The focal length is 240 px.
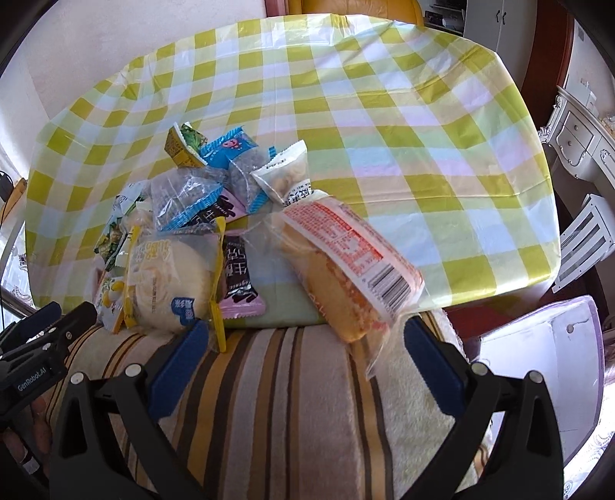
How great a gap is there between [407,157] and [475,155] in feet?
0.384

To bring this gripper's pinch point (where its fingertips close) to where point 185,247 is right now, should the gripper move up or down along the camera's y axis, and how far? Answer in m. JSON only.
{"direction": "up", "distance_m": 0.041}

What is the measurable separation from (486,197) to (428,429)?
25.9cm

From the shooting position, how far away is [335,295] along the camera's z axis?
0.134 m

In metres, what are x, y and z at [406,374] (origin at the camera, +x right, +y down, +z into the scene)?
(0.058, 0.070, 0.116)

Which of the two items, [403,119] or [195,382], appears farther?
[403,119]

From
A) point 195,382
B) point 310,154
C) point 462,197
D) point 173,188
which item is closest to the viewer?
point 195,382

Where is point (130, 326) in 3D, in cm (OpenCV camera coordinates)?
(-15.5, 6.4, 15.8)

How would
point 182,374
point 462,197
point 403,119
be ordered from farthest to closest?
point 403,119
point 462,197
point 182,374

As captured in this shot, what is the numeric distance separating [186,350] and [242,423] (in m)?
0.052

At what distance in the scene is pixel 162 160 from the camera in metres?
0.298

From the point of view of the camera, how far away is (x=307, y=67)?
0.391m

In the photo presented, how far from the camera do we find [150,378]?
58 mm

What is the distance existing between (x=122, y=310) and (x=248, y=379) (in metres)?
0.142

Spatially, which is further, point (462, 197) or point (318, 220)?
point (462, 197)

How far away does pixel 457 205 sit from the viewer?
8.47 inches

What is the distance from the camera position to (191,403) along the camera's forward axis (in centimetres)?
10.3

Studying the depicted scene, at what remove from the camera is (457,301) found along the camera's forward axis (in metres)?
0.171

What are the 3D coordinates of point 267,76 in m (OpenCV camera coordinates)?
(-0.083, -0.372, 0.393)

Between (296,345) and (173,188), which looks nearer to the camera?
(296,345)

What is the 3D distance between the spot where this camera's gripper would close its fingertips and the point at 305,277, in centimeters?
3.7

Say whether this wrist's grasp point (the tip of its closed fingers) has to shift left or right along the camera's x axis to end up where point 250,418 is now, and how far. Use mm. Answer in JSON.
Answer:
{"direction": "left", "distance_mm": 30}

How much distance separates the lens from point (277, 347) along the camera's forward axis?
5.66 inches

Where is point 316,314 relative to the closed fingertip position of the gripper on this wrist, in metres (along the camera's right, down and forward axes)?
(0.006, 0.009, 0.044)

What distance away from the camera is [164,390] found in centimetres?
6.0

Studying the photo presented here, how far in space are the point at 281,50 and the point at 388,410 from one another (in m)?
0.635

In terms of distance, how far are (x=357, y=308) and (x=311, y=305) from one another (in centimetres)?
6.0
